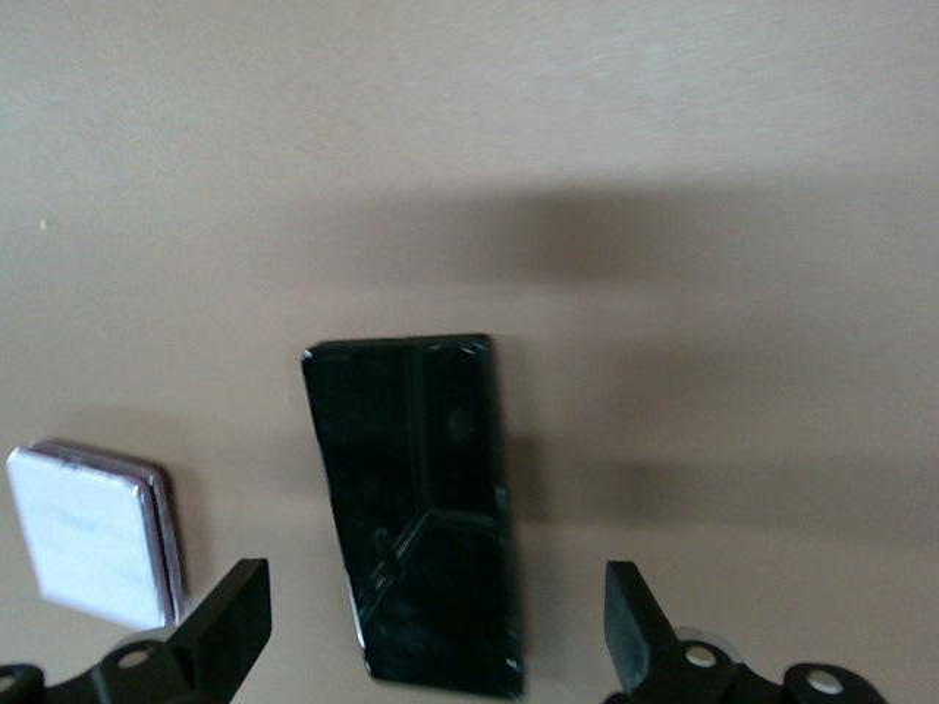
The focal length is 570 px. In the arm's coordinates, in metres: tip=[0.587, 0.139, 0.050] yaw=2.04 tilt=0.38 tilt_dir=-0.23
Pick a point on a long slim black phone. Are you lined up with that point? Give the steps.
Long slim black phone: at (418, 506)
Spot straight below the gripper: (477, 483)
Offset right in the picture ≈ -0.023 m
Offset up in the picture ≈ -0.014 m
Picture right, in the arm's axes = (cos(yaw), sin(yaw)) = (cos(2.04), sin(2.04)) = (-0.452, 0.892)
Picture up, in the arm's axes = (-sin(yaw), cos(yaw)) = (-0.892, -0.452)
Move = offset right × picture right + offset up × picture up = -0.023 × (-0.452, 0.892) + (-0.014) × (-0.892, -0.452) = (0.023, -0.014) m
Goal = tip + move = (0.587, 0.139) + (0.023, -0.014) = (0.610, 0.125) m
Distance to move = √(0.023² + (-0.014)²) = 0.027 m
Lined up (within 0.02 m)? 0.027 ≥ 0.02, so no
